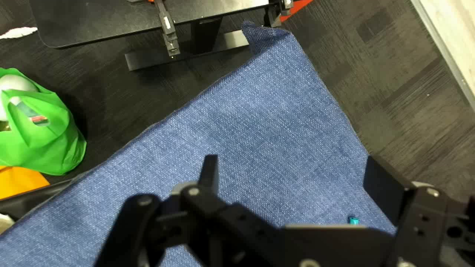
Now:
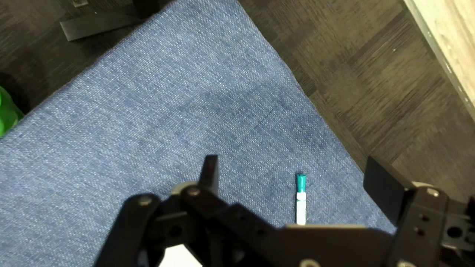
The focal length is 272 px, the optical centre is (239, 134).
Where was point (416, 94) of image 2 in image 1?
[449, 139]
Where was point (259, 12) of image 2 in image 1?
hidden
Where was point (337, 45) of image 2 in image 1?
[372, 87]
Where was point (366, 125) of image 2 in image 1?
[397, 167]
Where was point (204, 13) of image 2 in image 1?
[280, 69]
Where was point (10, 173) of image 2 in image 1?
[106, 195]
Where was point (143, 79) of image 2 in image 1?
[223, 122]
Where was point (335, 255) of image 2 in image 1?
on the gripper
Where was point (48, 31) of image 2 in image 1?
[112, 61]
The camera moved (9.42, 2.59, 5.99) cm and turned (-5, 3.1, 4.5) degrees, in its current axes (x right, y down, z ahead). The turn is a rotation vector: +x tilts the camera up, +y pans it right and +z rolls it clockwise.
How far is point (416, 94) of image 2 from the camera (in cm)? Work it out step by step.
Match in image 1: (449, 139)
Lens distortion: small
With the camera's turn undone = (449, 139) rotated by (5, -3.1, -4.5) degrees = (426, 100)
Disparity in x = 426 - 416 = 10 px
Pixels from centre = 426 - 239 = 187 px
Depth = (focal length * move right - pixels from centre * move ahead) / disparity = (272 * 9.42 - 187 * 5.99) / 10 = (2562.24 - 1120.13) / 10 = 1442.11 / 10 = 144.2 cm
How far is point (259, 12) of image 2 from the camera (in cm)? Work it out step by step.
Match in image 1: hidden, so can't triangulate
Depth: about 119.3 cm
